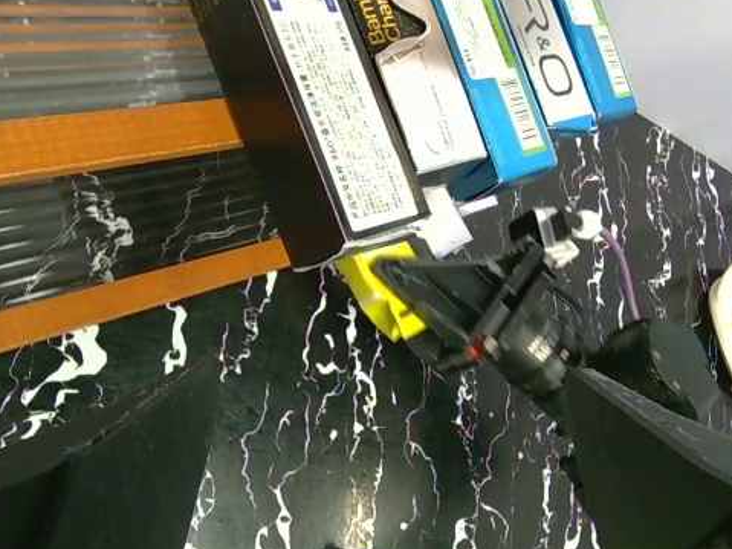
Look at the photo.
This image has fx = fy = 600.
Prompt: At what distance from the camera does pixel (x=147, y=31) appear? (in metres)
Response: 0.424 meters.

Prompt: Does pixel (x=656, y=398) appear deeper in the image than pixel (x=135, y=546)? Answer yes or no.
Response: Yes.

Prompt: Estimate the camera's range to pixel (x=515, y=17). (in metres)
Response: 0.321 meters.

Prompt: Let me know whether pixel (x=285, y=367) is farther from the camera than 0.2 meters. Answer yes or no.
Response: Yes.

Prompt: camera to pixel (x=219, y=188) distance pls
(in metres)
Response: 0.425 meters.

Prompt: Less than 1 meter between the lens and pixel (x=703, y=240)? Answer yes or no.
Response: Yes.

